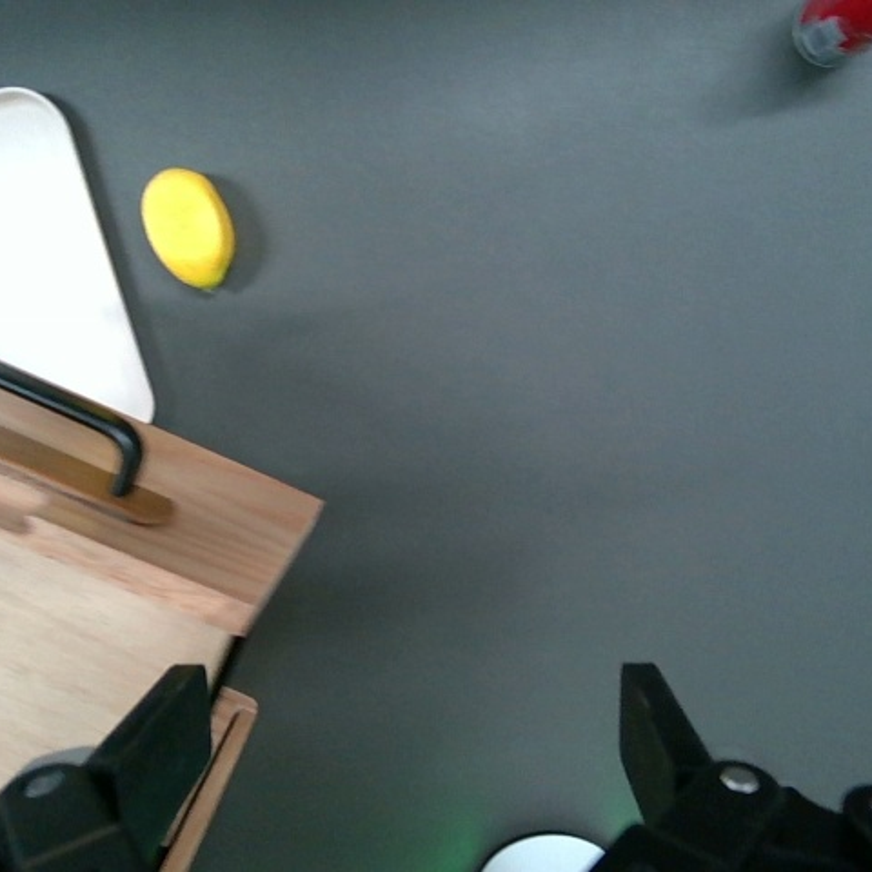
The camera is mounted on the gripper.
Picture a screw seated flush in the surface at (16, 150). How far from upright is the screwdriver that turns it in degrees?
around 0 degrees
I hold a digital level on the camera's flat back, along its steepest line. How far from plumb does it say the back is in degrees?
around 75 degrees
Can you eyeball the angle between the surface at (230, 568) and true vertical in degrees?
around 5 degrees
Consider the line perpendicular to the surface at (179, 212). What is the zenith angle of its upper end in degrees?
around 4 degrees
